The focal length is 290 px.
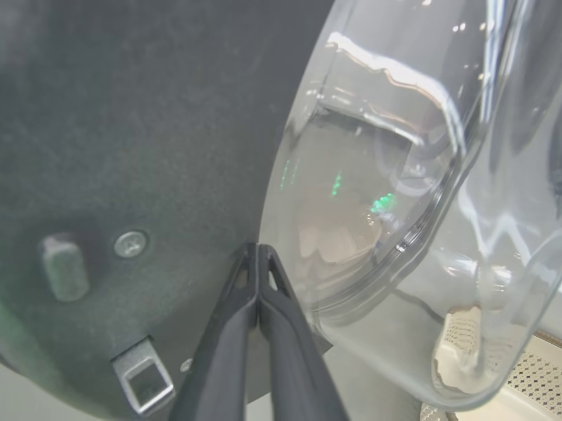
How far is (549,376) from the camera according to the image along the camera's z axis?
1.469ft

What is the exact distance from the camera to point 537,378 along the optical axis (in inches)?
18.10

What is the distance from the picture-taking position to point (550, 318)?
420 mm

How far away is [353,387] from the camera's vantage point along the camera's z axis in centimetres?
45.7

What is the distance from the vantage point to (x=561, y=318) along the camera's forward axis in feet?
1.35

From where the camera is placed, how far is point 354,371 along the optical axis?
479 millimetres

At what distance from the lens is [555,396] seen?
448 mm

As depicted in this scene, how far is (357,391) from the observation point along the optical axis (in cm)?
45.4
